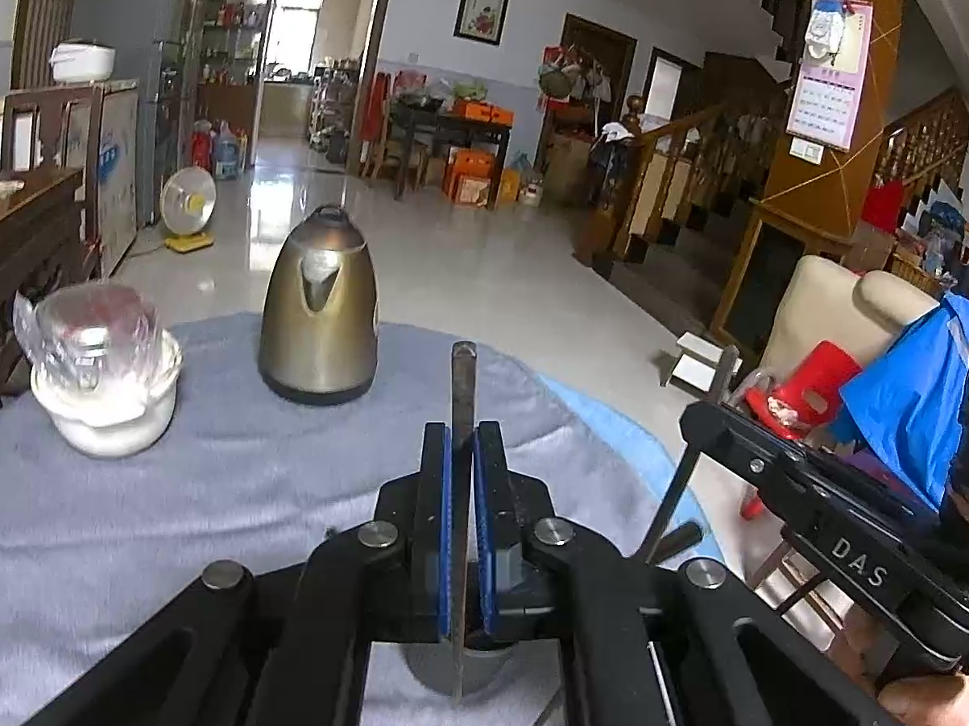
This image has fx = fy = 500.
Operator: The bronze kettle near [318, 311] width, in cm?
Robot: 13.6 centimeters.
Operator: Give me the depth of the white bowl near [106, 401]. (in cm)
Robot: 37.7 centimeters.
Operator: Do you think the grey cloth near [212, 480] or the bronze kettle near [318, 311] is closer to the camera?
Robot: The grey cloth.
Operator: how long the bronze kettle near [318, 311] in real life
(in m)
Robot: 0.236 meters.
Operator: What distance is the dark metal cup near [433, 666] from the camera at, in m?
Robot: 0.278 meters.
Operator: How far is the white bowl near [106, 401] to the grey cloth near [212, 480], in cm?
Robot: 13.5 centimeters.
